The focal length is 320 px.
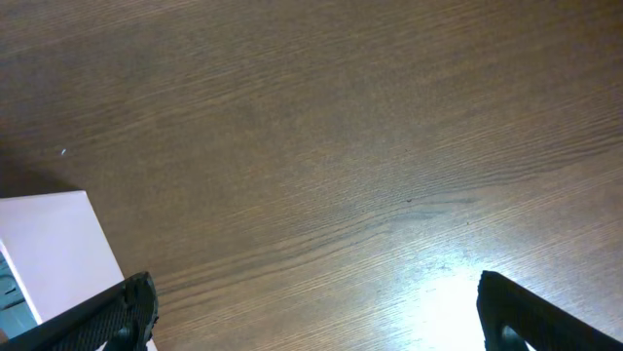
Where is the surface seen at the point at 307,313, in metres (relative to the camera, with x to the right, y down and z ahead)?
(-0.002, 0.139, 0.314)

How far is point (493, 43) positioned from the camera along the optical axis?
13.10 inches

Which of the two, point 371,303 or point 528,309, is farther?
point 371,303

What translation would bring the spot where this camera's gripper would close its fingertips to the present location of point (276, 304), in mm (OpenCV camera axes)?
(-31, 94, 217)

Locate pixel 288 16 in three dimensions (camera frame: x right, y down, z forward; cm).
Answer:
(-2.0, -15.6, 31.1)

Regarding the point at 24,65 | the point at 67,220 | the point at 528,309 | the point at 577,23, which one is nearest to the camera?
the point at 528,309

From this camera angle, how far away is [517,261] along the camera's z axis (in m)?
0.337

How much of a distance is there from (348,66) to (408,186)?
136mm

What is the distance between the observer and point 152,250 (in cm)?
29.9

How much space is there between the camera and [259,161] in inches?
12.15

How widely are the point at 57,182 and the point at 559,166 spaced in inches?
20.06

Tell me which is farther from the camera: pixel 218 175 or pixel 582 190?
pixel 582 190

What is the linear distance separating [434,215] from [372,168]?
0.272 ft

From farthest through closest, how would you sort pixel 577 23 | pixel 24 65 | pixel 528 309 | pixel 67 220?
pixel 577 23 → pixel 24 65 → pixel 67 220 → pixel 528 309

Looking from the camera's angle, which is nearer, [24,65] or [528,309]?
[528,309]

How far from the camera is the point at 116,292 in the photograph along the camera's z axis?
0.077m

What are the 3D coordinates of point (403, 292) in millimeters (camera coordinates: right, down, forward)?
(98, 121, 324)

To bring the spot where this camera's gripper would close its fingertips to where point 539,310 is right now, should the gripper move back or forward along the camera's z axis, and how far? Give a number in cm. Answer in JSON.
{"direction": "back", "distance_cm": 2.4}

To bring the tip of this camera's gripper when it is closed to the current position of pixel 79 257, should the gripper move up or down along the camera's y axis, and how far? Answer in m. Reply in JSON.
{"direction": "down", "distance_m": 0.030}

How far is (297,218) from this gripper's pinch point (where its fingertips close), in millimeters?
218

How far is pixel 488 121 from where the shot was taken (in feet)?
1.091

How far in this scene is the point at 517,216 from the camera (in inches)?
13.26

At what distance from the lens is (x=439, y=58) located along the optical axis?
327 mm

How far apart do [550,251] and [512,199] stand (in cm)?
7.3

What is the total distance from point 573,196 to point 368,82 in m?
0.260

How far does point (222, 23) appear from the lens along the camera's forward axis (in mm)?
305

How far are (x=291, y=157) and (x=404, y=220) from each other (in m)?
0.132
